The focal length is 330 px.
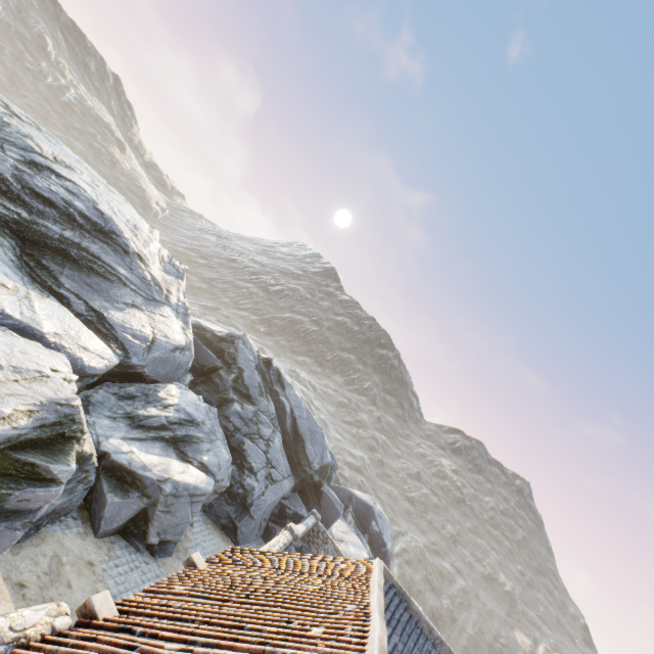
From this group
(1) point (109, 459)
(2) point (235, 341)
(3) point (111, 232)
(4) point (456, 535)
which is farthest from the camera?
(4) point (456, 535)

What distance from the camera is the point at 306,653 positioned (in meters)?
4.25

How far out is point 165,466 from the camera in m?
12.0

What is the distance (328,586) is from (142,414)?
9.96 metres

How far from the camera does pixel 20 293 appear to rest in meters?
10.1

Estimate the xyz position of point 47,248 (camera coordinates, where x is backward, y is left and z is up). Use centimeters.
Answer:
(-1277, 1091, 305)

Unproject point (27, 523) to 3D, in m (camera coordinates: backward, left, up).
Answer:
(-6.84, 6.28, -4.12)

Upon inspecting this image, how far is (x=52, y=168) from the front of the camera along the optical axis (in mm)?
14125

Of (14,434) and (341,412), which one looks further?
(341,412)

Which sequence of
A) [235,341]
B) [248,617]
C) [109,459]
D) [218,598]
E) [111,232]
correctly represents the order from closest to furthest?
[248,617] → [218,598] → [109,459] → [111,232] → [235,341]

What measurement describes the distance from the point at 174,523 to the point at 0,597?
5.24 m

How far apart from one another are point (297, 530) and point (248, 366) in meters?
10.9

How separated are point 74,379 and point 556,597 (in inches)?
4494

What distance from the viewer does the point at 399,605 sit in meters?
8.52

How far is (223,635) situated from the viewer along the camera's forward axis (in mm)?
4590

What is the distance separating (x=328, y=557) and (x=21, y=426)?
803 centimetres

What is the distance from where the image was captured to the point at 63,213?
44.4 ft

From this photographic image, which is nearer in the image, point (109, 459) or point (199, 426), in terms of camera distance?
point (109, 459)

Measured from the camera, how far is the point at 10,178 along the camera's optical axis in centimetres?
1193

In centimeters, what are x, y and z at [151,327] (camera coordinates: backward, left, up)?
(-1515, 812, -2)

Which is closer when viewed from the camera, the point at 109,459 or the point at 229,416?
the point at 109,459

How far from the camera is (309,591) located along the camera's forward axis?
6527 mm

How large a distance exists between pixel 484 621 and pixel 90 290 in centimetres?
6340
